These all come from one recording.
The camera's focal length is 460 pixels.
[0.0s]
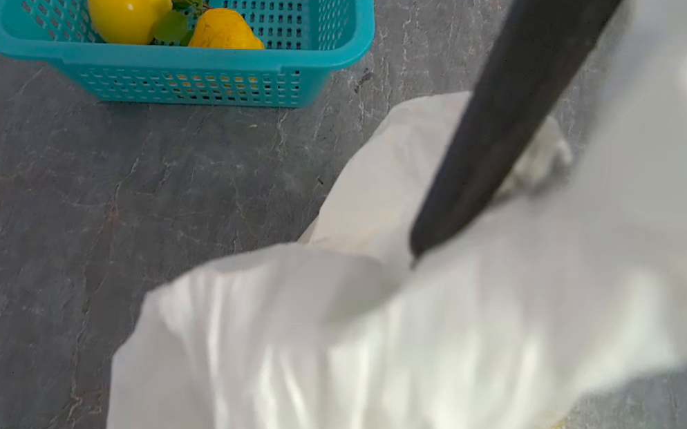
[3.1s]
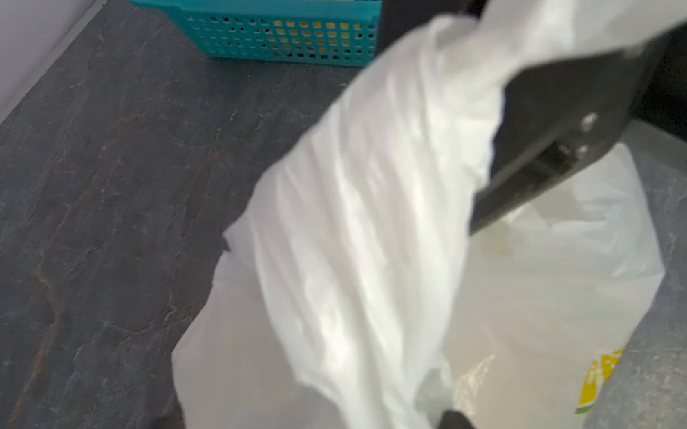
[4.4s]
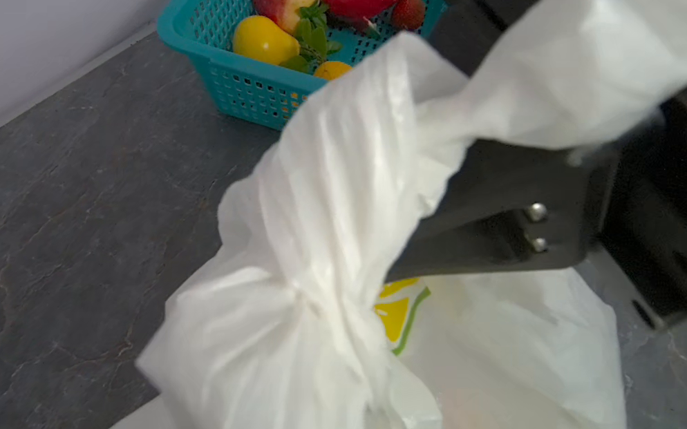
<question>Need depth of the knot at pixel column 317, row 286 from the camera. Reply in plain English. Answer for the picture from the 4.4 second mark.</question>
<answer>The depth is 7.9cm.</answer>
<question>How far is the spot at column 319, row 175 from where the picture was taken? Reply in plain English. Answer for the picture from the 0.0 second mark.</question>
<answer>Roughly 38.5cm from the viewpoint.</answer>
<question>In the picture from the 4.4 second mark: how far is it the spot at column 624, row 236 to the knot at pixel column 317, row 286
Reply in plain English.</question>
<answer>~8.5cm</answer>
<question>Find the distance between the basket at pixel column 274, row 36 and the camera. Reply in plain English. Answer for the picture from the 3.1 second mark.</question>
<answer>Around 37.6cm.</answer>
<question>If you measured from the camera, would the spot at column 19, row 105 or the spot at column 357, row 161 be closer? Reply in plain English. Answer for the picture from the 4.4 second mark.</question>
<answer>The spot at column 357, row 161 is closest.</answer>
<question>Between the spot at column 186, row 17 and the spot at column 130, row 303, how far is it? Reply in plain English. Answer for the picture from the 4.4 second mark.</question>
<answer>That's roughly 23.0cm.</answer>
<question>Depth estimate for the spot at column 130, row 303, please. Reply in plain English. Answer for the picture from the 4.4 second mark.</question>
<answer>About 35.7cm from the camera.</answer>
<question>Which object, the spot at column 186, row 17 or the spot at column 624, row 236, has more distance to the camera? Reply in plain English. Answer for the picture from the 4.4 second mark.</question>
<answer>That would be the spot at column 186, row 17.</answer>
